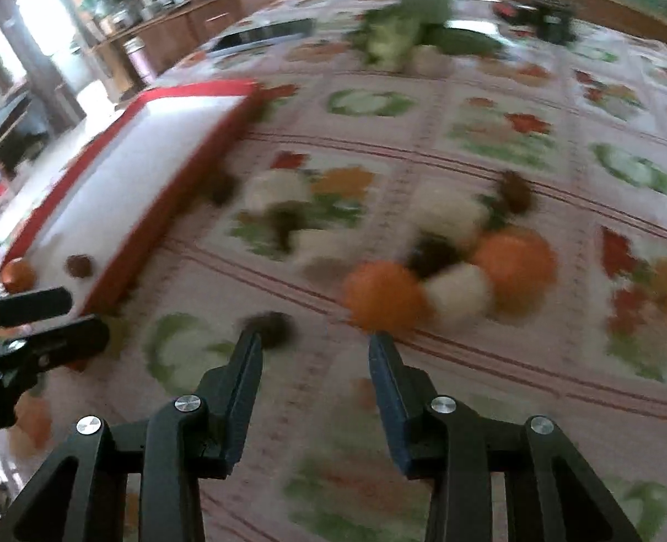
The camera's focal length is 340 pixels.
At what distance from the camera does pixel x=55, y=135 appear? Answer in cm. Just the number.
261.3
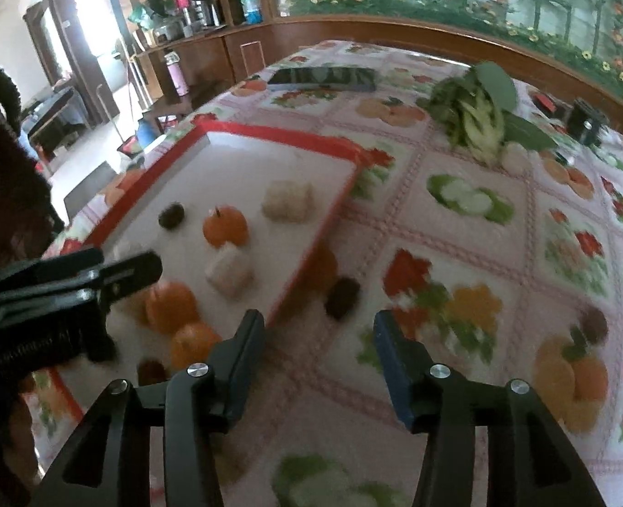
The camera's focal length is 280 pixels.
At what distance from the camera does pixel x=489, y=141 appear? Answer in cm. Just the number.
21.8
